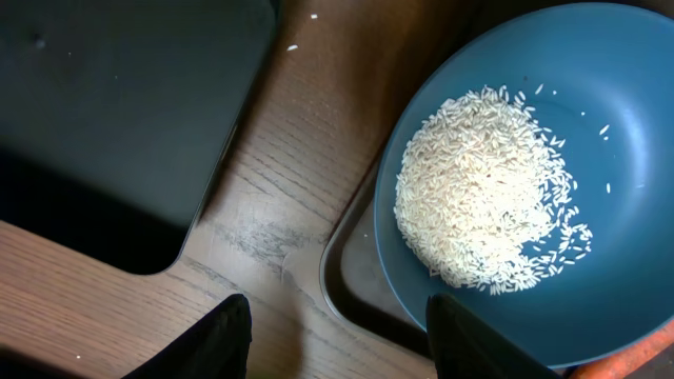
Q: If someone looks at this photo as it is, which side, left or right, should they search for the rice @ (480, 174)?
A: right
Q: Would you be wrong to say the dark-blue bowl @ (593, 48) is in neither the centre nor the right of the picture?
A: yes
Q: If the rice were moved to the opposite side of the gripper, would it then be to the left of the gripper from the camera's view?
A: yes
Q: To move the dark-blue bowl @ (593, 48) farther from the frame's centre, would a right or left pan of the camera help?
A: left
